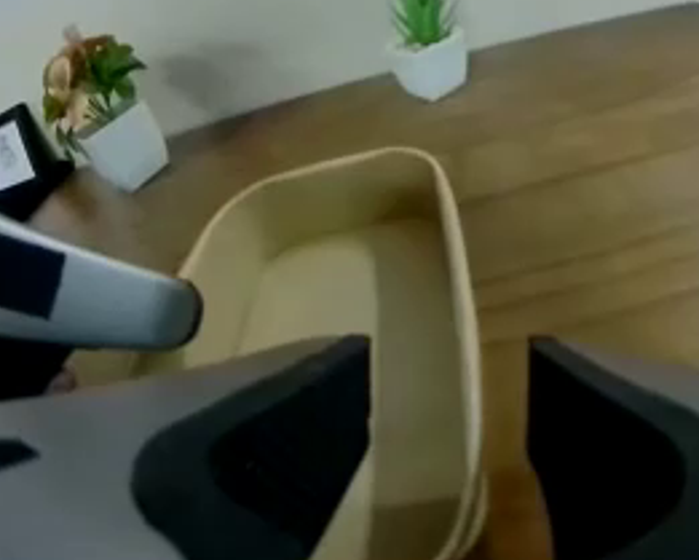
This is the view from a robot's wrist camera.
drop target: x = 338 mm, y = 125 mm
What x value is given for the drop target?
338 mm

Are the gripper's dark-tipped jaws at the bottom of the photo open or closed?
They are open

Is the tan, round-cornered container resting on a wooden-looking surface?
Yes, it is resting on a wooden-looking surface.

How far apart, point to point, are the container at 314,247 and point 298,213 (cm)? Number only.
2.4

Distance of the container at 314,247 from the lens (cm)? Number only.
22.9

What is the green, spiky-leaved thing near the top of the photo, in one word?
Plant

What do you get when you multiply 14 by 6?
84

